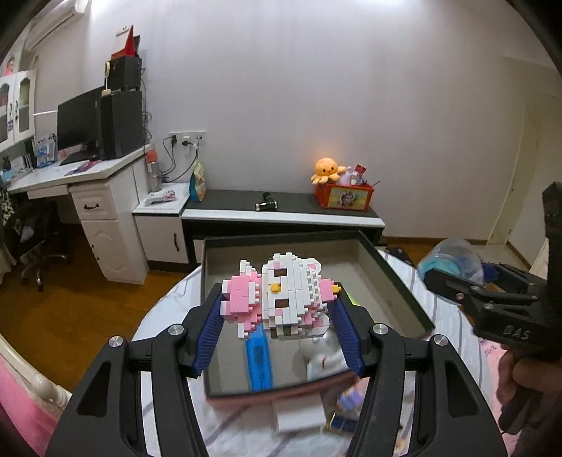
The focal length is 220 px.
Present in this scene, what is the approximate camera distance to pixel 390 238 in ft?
5.609

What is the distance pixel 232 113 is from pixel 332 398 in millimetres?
1330

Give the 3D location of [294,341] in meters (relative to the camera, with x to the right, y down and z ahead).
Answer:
(0.024, 0.139, 0.248)

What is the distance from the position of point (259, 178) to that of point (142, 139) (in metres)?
0.807

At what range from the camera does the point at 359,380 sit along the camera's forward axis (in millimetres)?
169

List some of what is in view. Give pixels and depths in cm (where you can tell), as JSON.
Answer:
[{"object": "low cabinet", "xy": [281, 211], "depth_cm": 118.1}, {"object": "desk", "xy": [70, 179]}, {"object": "dark open box", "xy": [397, 281], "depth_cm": 28.2}]

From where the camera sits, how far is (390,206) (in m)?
1.552

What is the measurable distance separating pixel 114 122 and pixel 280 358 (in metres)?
1.211

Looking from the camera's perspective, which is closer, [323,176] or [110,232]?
[110,232]

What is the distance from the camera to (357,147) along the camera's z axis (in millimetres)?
1290

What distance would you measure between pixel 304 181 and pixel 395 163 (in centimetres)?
71.0

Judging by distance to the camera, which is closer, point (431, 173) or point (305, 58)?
point (305, 58)

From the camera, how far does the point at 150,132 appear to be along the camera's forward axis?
111.6cm

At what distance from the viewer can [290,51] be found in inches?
36.86

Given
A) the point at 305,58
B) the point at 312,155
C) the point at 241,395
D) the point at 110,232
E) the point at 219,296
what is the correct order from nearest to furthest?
1. the point at 219,296
2. the point at 241,395
3. the point at 110,232
4. the point at 305,58
5. the point at 312,155

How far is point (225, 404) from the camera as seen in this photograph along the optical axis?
155mm

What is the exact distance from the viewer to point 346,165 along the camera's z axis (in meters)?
1.356

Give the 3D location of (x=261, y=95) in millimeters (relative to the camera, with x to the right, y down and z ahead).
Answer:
(-84, -792, 1079)
